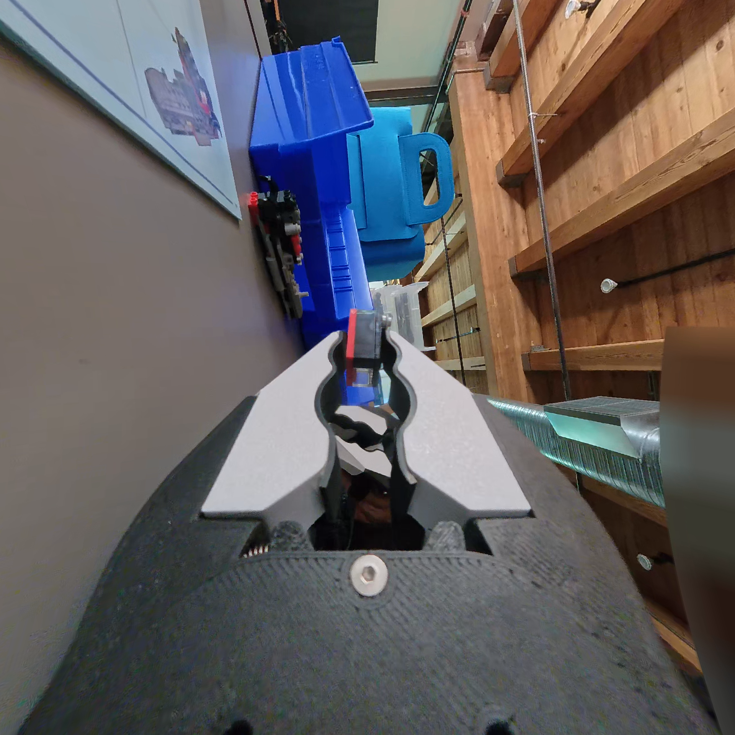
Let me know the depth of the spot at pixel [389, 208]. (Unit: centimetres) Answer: 63.9cm
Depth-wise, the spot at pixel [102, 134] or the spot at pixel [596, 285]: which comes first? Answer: the spot at pixel [102, 134]
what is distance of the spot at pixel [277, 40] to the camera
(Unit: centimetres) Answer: 263.5cm
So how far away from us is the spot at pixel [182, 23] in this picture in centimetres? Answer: 14.0cm
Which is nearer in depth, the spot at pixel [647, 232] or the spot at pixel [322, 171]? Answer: the spot at pixel [322, 171]
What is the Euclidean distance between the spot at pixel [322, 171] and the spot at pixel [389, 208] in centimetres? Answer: 17.6cm
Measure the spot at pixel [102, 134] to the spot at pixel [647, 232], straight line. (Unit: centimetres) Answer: 352.0cm
